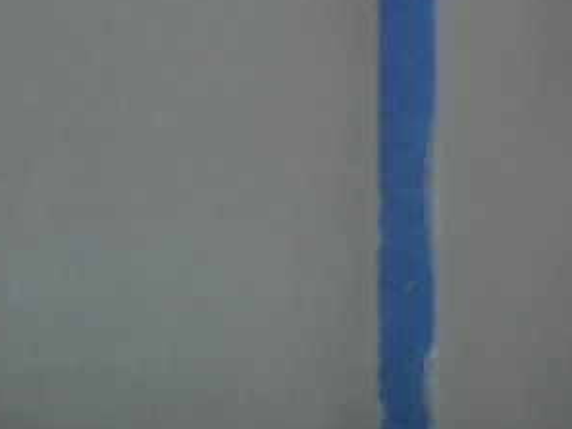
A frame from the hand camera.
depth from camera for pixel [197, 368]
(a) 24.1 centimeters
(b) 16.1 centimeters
(b) 16.1 centimeters

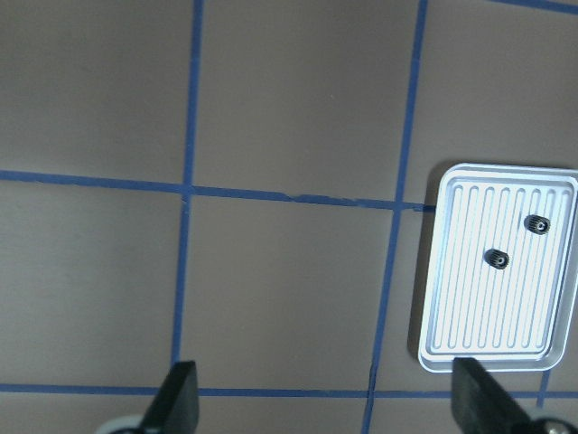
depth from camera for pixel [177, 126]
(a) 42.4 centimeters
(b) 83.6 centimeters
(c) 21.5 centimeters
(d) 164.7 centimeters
(a) 42.4 centimeters

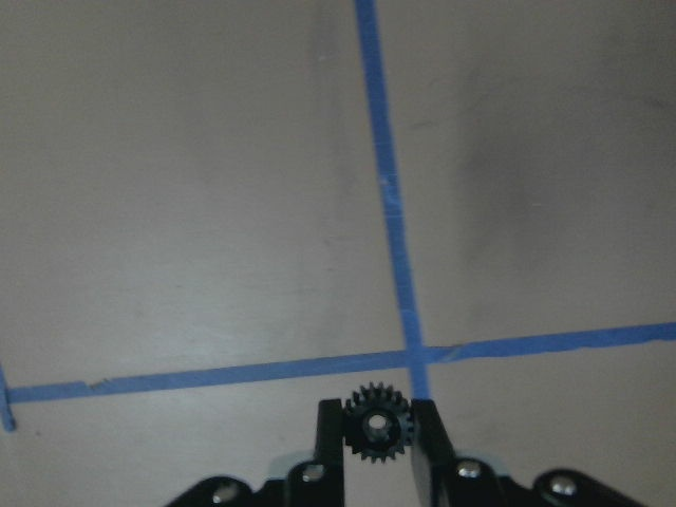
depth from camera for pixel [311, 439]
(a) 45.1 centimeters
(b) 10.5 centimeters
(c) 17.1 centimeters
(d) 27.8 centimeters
(d) 27.8 centimeters

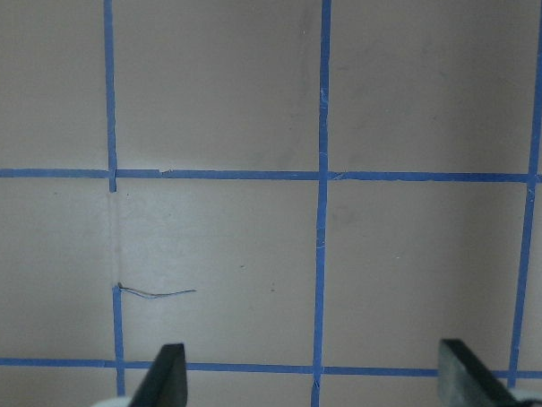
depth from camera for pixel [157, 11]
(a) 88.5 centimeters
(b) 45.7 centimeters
(b) 45.7 centimeters

